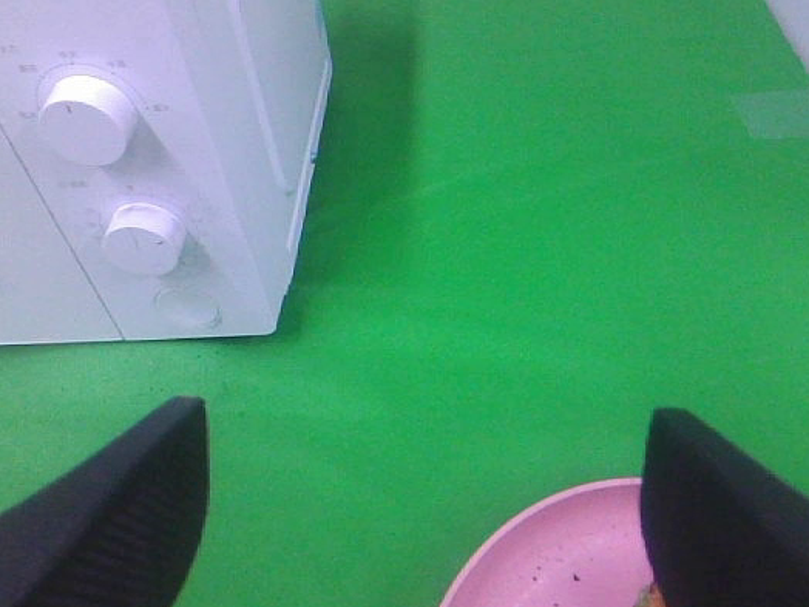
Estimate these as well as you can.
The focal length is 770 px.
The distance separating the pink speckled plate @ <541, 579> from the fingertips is 269 millimeters.
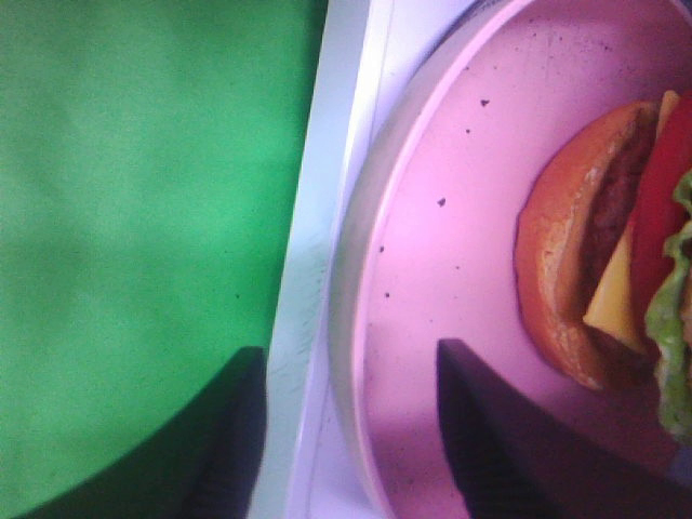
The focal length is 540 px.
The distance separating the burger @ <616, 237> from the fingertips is 101 millimeters.
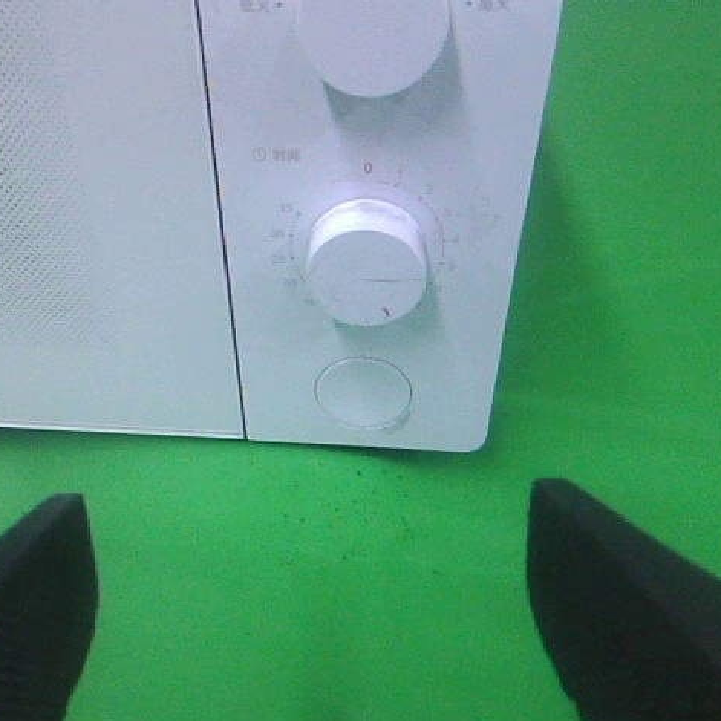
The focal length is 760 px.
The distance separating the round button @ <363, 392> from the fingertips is 167 millimeters.
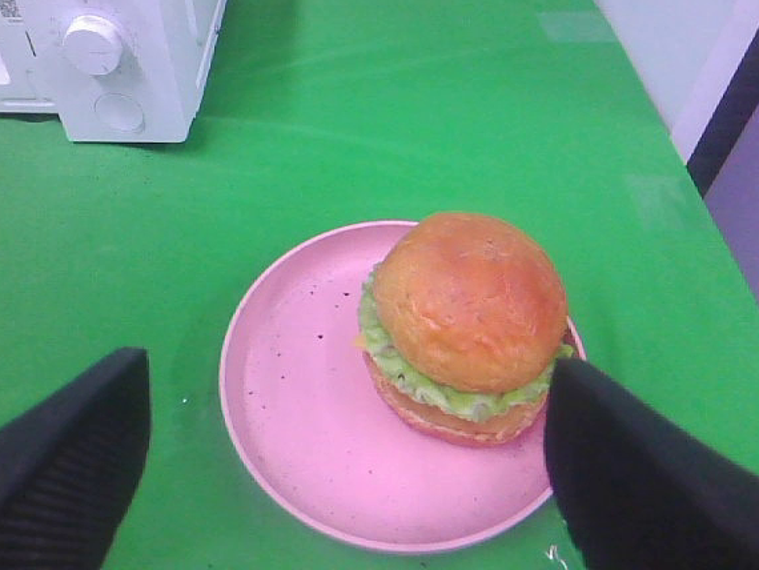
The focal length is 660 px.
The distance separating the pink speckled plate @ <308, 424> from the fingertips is 271 millimeters.
